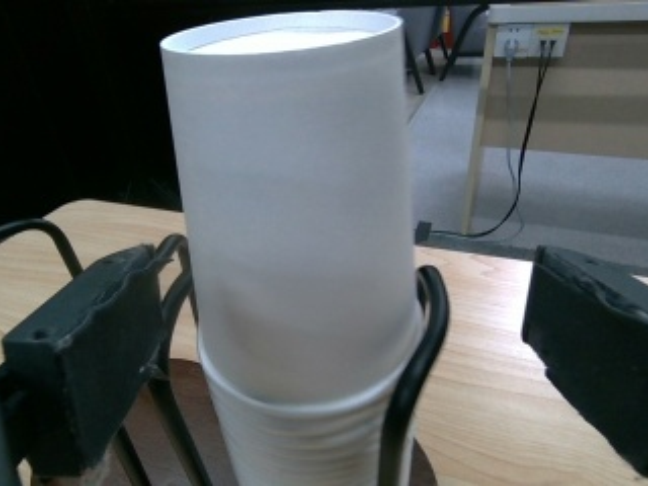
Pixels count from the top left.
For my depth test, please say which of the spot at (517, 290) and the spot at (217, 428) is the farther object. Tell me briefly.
Probably the spot at (517, 290).
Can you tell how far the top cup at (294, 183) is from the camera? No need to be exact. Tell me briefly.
About 4 inches from the camera.
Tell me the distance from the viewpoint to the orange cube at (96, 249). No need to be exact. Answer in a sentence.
I don't see the orange cube anywhere in the frame.
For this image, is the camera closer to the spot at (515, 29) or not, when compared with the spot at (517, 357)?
No.
